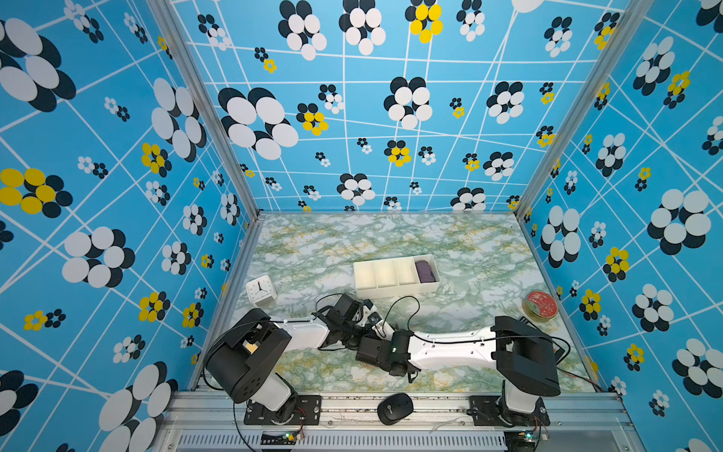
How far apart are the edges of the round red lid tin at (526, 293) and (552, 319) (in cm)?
10.5
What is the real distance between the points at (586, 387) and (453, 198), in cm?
78.0
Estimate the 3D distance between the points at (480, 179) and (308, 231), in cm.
74.1
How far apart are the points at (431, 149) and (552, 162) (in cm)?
44.8
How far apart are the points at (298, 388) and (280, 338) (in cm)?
41.5
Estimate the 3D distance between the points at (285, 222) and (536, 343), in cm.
99.8
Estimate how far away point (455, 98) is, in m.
0.897
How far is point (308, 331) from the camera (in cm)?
57.9
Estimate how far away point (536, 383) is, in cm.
43.5
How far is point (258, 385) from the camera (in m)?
0.465
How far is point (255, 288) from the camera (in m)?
0.964
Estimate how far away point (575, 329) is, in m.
0.935
